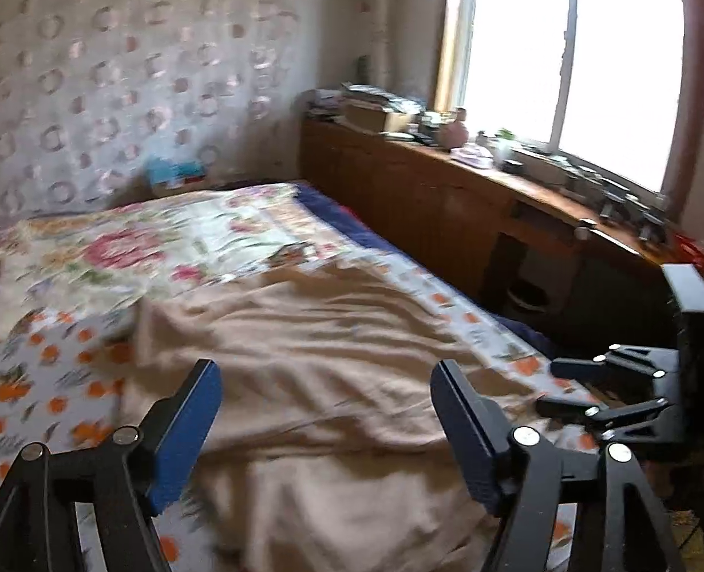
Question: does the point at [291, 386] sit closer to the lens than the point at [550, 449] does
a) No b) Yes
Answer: a

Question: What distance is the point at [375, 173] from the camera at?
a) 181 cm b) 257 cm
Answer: a

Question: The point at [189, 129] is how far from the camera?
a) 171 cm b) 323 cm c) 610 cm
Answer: a

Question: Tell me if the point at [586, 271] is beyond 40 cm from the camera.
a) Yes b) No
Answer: a

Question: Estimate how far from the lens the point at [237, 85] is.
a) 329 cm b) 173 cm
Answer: b

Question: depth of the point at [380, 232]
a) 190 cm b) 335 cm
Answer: a

